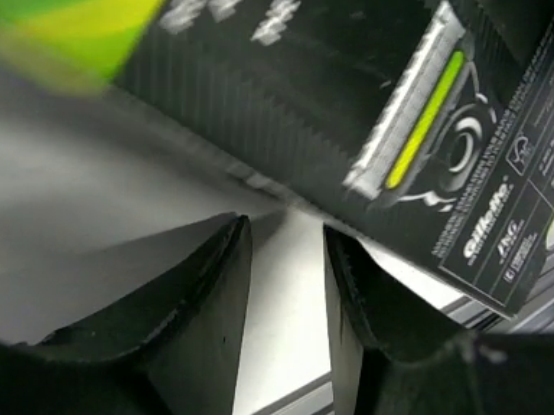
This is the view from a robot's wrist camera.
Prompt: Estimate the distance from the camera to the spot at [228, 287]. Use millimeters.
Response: 110 mm

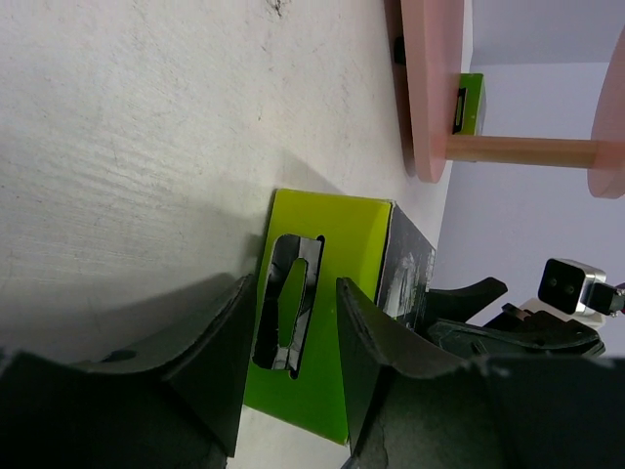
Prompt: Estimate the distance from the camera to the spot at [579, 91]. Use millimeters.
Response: 761 mm

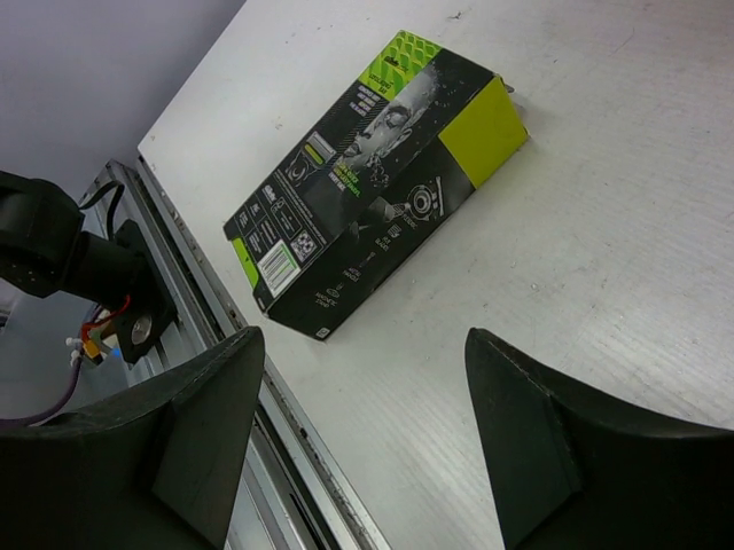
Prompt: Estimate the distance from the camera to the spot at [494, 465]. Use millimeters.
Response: 115 mm

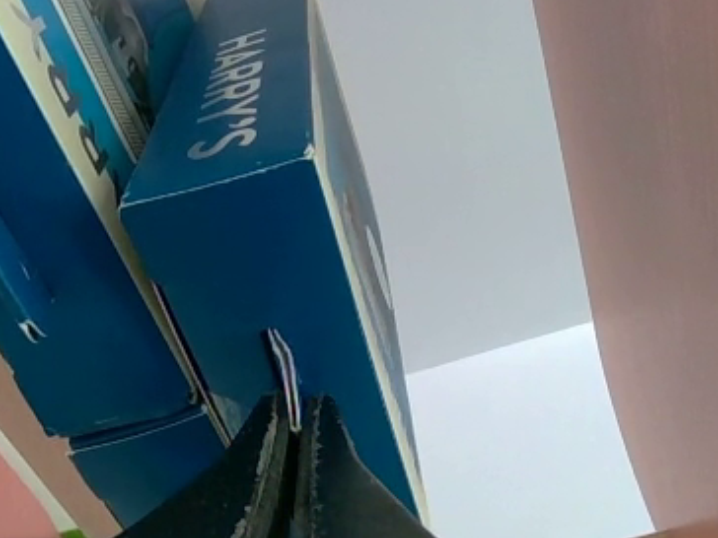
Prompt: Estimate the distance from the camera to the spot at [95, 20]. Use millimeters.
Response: 171 mm

